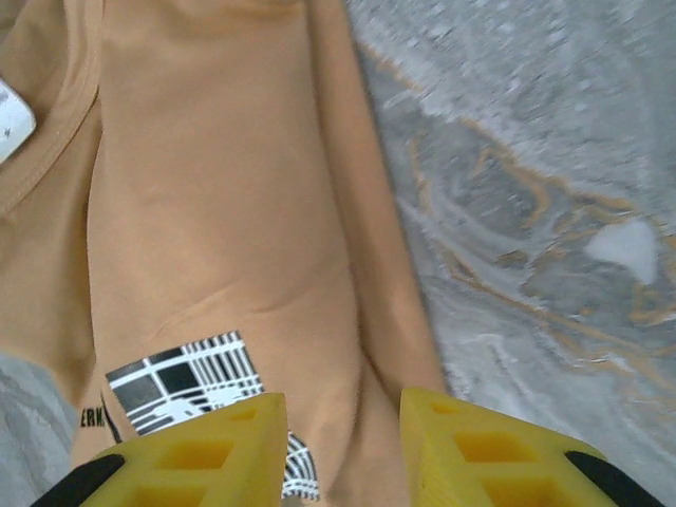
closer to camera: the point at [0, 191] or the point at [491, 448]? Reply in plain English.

Weighing the point at [0, 191] against the point at [491, 448] for camera distance, the nearer is the point at [491, 448].

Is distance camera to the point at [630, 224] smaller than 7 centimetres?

No

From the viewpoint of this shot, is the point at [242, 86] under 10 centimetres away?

No

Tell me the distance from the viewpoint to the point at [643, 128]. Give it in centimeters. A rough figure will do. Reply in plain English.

The range from the camera to the point at [643, 128] is 13 centimetres.

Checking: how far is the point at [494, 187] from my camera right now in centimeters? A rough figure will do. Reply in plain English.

The camera sees the point at [494, 187] at a depth of 14 centimetres.

